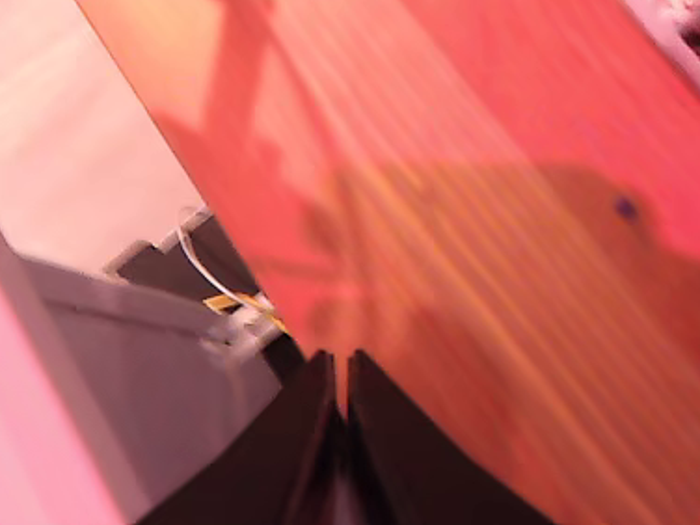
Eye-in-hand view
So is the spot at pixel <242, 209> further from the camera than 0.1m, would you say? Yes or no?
Yes
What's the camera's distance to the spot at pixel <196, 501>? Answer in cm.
8.8cm
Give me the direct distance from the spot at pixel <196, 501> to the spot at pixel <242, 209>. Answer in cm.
17.7cm
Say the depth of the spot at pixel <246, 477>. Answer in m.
0.093m
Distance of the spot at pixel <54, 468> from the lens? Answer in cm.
25.6cm
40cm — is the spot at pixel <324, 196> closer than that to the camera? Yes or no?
Yes
